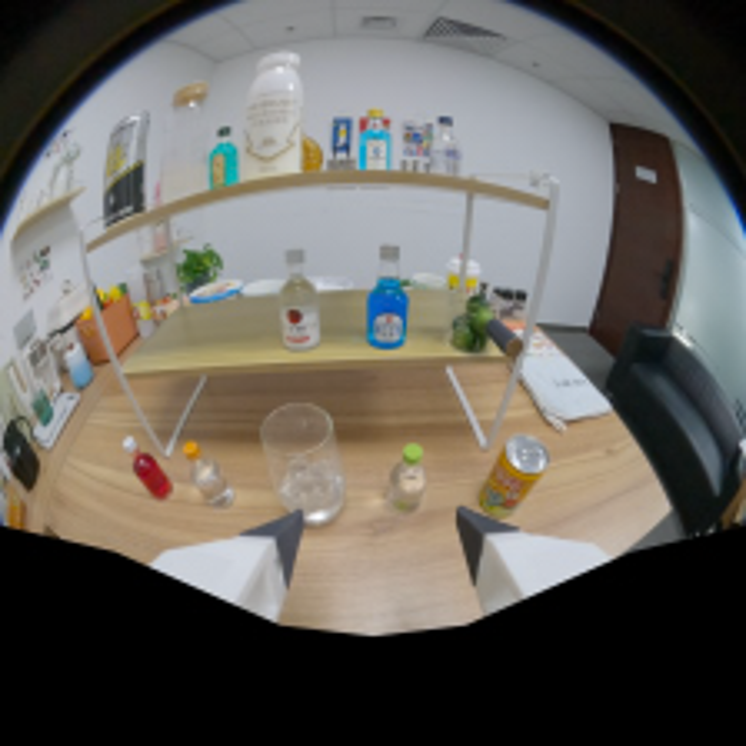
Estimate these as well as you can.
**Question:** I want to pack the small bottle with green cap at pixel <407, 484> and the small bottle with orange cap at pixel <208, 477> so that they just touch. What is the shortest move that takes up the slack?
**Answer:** 0.184 m

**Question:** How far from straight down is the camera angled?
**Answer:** 55 deg

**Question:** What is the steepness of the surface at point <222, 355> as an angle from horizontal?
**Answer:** 1 deg

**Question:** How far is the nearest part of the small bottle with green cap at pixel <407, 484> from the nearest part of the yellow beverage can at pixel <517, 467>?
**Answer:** 0.071 m

